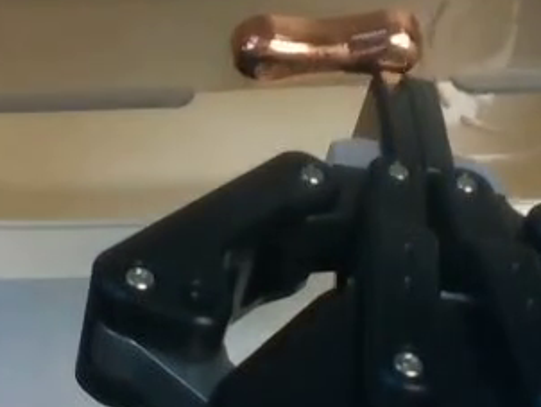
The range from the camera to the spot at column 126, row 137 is 50.2 cm.
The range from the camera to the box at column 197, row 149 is 50.3 cm.
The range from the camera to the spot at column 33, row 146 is 49.9 cm.
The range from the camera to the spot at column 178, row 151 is 50.3 cm.
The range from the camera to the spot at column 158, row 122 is 50.2 cm.
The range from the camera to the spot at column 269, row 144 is 50.2 cm.
